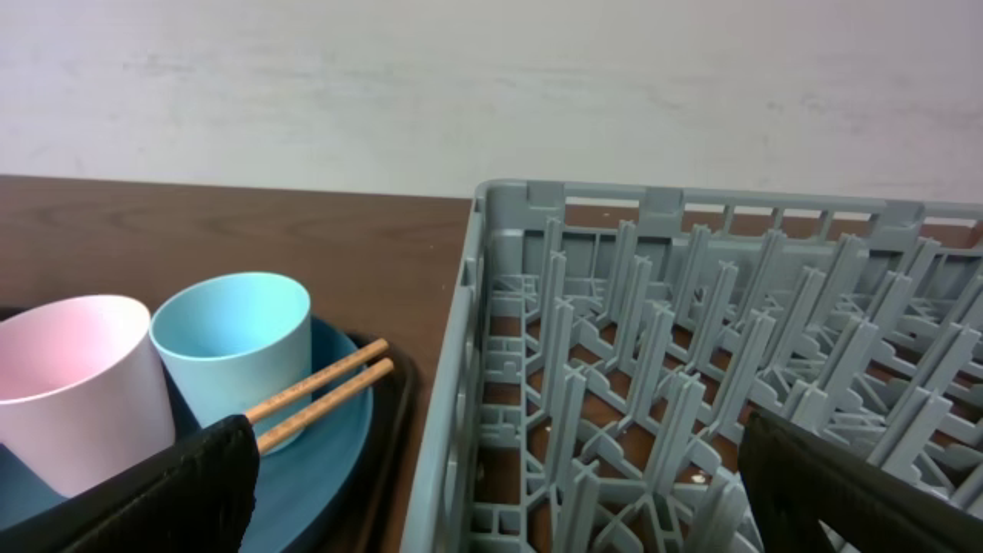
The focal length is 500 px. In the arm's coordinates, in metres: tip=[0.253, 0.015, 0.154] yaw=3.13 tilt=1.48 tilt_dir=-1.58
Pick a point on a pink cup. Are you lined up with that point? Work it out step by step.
Pink cup: at (86, 423)
Where the gripper would land if it went straight down: below the picture
Gap right in the picture ≈ -0.176 m
Gap up in the picture ≈ 0.089 m
Picture right, in the arm's axes = (cos(yaw), sin(yaw)) = (cos(3.13), sin(3.13)) = (-1.000, 0.012)
Picture up, in the arm's axes = (-sin(yaw), cos(yaw)) = (-0.012, -1.000)
Move = gap right · picture right + gap up · picture up = -0.176 · (-1.000, 0.012) + 0.089 · (-0.012, -1.000) = (0.175, -0.091) m
Target = tip + move = (0.253, 0.015) + (0.175, -0.091) = (0.428, -0.076) m
Length of the move = √(0.175² + (-0.091)²) = 0.197 m
Lined up (within 0.02 m)? 0.197 ≥ 0.02, so no
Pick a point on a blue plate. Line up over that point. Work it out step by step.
Blue plate: at (304, 470)
Where the gripper would land if it went straight down: below the picture
Gap right in the picture ≈ -0.099 m
Gap up in the picture ≈ 0.117 m
Picture right, in the arm's axes = (cos(yaw), sin(yaw)) = (cos(3.13), sin(3.13)) = (-1.000, 0.012)
Picture up, in the arm's axes = (-sin(yaw), cos(yaw)) = (-0.012, -1.000)
Move = gap right · picture right + gap up · picture up = -0.099 · (-1.000, 0.012) + 0.117 · (-0.012, -1.000) = (0.098, -0.118) m
Target = tip + move = (0.253, 0.015) + (0.098, -0.118) = (0.351, -0.103) m
Length of the move = √(0.098² + (-0.118)²) = 0.153 m
Lined up before moving (within 0.02 m)? 0.153 ≥ 0.02, so no
